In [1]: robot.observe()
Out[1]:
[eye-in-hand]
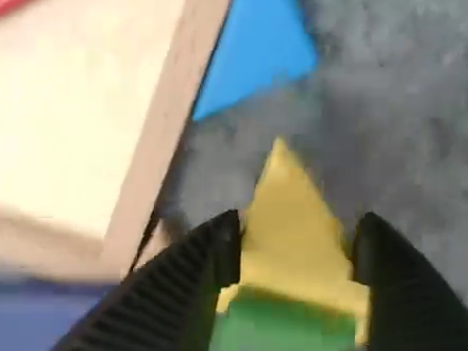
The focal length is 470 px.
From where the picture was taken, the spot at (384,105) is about 125 mm away.
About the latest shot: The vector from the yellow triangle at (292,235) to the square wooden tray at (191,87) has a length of 49 mm.
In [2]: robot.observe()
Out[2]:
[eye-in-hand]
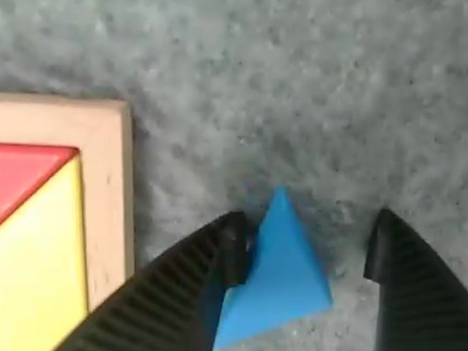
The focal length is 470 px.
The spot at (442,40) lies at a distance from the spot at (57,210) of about 95 mm.
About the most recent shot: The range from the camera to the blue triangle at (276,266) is 117 mm.
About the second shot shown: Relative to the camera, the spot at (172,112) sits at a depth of 112 mm.
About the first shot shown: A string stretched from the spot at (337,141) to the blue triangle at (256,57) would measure 36 mm.
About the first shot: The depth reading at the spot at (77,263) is 138 mm.
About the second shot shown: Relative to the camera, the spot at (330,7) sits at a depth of 102 mm.
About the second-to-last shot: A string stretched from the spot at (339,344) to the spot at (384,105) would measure 67 mm.
